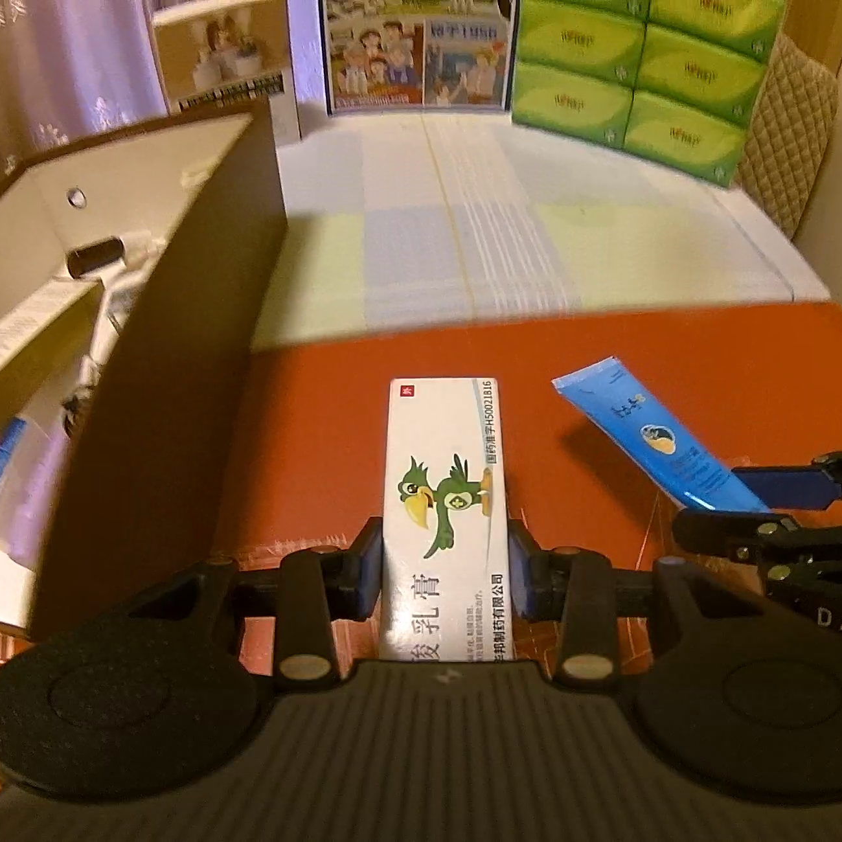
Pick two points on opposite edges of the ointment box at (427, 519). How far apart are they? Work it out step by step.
Actual span ≈ 3.7 cm
Endpoints: (383, 519), (506, 519)
Span in pixels = 506 − 383 = 123 px
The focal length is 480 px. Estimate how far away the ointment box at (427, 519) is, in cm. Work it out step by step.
Distance = focal length × actual span ÷ span in pixels = 480 × 3.7 ÷ 123 = 14.4 cm
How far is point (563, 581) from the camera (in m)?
0.103
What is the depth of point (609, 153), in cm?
47.0
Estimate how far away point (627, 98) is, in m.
0.412
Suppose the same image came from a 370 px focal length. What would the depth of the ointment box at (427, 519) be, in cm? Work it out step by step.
Distance = focal length × actual span ÷ span in pixels = 370 × 3.7 ÷ 123 = 11.1 cm
